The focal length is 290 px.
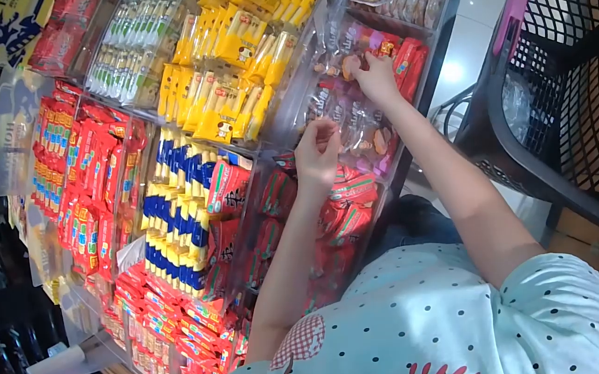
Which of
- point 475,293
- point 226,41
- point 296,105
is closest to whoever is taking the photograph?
point 475,293

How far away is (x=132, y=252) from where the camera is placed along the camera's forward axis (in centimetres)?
49.0

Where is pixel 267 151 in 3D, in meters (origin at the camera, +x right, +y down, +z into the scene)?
(-0.064, -0.069, 0.566)

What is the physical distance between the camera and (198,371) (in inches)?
29.64

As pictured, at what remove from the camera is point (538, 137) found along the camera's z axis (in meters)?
0.57

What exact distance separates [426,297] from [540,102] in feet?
2.44

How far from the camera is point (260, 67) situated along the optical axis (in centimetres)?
41.1

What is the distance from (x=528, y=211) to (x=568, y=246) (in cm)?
50.5

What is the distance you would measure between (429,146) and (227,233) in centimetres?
33.1

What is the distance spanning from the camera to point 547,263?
0.16 m

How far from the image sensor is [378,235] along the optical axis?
61.9 cm

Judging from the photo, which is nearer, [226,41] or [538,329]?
[538,329]

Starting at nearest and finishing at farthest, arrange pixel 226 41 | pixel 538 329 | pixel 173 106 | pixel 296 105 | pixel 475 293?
pixel 538 329 < pixel 475 293 < pixel 226 41 < pixel 173 106 < pixel 296 105

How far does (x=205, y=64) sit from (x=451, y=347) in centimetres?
45.2

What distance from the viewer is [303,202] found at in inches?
15.51

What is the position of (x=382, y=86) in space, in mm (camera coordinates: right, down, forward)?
(121, -152, 399)

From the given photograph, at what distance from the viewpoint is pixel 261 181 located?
1.661 feet

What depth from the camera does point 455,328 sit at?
0.17 meters

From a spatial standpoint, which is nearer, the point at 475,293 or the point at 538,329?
the point at 538,329

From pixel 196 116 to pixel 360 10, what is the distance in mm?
376

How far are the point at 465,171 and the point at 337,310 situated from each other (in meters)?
0.22

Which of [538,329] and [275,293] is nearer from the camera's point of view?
[538,329]

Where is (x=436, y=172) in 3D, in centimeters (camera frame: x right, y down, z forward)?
(17.6, -1.9, 34.0)
